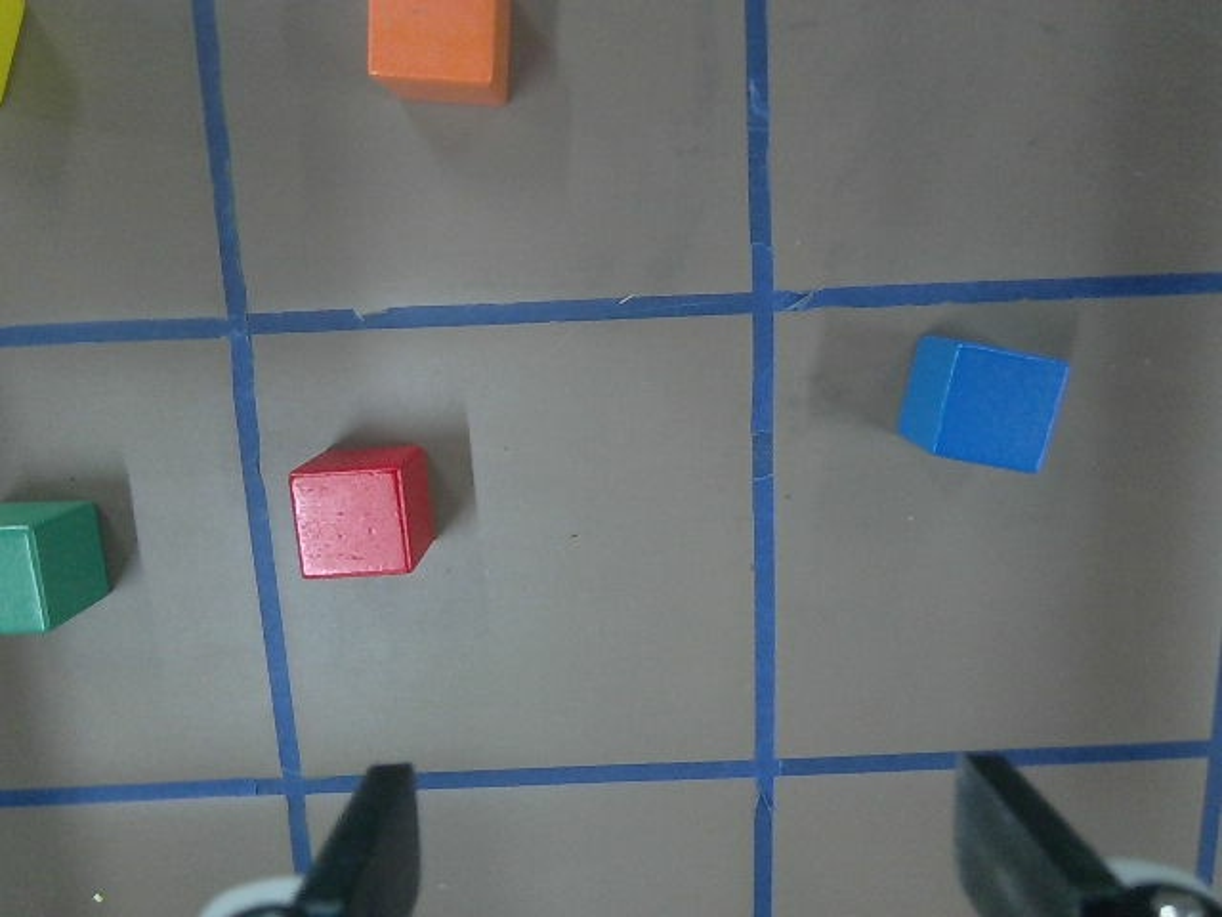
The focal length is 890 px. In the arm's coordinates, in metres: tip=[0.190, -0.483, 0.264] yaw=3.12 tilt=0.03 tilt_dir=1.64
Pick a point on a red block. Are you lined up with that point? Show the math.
Red block: pixel (363, 511)
Spot straight below the gripper: (639, 499)
Error right in the image ≈ -0.120 m
Error up in the image ≈ 0.007 m
Image right, in the arm's axes = (cos(yaw), sin(yaw)) = (cos(3.12), sin(3.12)) = (-1.000, 0.022)
Image up, in the arm's axes = (-sin(yaw), cos(yaw)) = (-0.022, -1.000)
Move = error right × image right + error up × image up = -0.120 × (-1.000, 0.022) + 0.007 × (-0.022, -1.000) = (0.120, -0.010) m
Goal = tip + move = (0.190, -0.483) + (0.120, -0.010) = (0.310, -0.493) m
Length of the move = √(0.120² + (-0.010)²) = 0.120 m
Lined up (within 0.02 m)? 0.120 ≥ 0.02, so no
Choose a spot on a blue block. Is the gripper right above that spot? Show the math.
Blue block: pixel (982, 405)
Spot straight below the gripper: (639, 499)
Error right in the image ≈ 0.144 m
Error up in the image ≈ 0.046 m
Image right, in the arm's axes = (cos(yaw), sin(yaw)) = (cos(3.12), sin(3.12)) = (-1.000, 0.022)
Image up, in the arm's axes = (-sin(yaw), cos(yaw)) = (-0.022, -1.000)
Move = error right × image right + error up × image up = 0.144 × (-1.000, 0.022) + 0.046 × (-0.022, -1.000) = (-0.145, -0.043) m
Goal = tip + move = (0.190, -0.483) + (-0.145, -0.043) = (0.045, -0.526) m
Length of the move = √((-0.145)² + (-0.043)²) = 0.151 m
Lined up (within 0.02 m)? 0.151 ≥ 0.02, so no
